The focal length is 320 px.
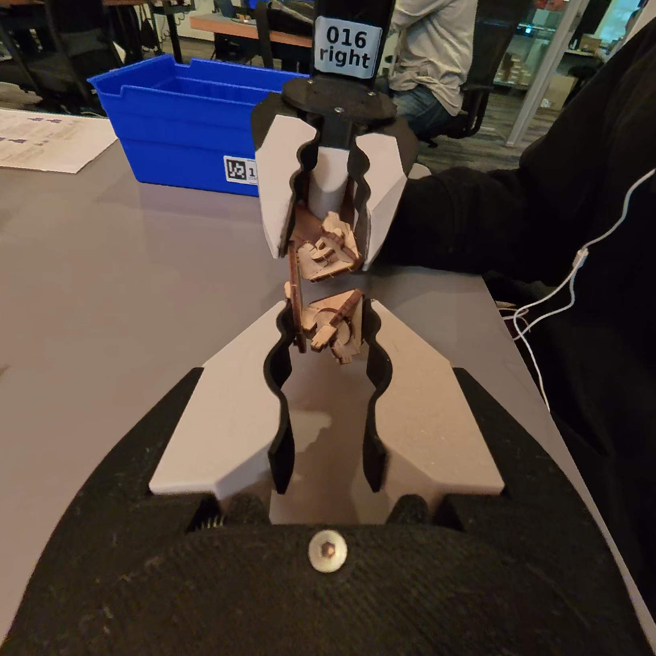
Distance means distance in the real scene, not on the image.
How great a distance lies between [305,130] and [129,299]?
19.2cm

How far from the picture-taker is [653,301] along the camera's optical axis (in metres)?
0.200

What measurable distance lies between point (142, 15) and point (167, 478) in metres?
5.339

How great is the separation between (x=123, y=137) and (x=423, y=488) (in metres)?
0.459

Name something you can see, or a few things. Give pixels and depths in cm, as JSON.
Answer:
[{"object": "thin brown disc", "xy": [295, 301], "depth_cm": 12.7}, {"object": "grey table", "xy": [116, 280], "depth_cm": 27.8}, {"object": "blue bin", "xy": [182, 127], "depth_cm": 35.2}]

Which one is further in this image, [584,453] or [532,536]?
[584,453]

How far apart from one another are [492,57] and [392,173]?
2.135 metres

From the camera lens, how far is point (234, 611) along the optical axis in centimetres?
4.4

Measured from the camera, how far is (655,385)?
0.632 ft

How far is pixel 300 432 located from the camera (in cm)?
20.0

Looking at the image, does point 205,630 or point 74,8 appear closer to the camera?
point 205,630

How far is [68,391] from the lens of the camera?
0.665 ft

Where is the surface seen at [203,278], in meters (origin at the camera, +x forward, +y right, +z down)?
(0.293, -0.112, -0.045)

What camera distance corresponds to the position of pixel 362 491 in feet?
0.587

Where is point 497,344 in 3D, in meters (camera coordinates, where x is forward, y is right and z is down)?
(0.272, 0.145, 0.015)

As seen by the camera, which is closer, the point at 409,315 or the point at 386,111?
the point at 386,111

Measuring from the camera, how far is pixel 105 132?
1.658 ft

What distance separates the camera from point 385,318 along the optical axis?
0.117 metres
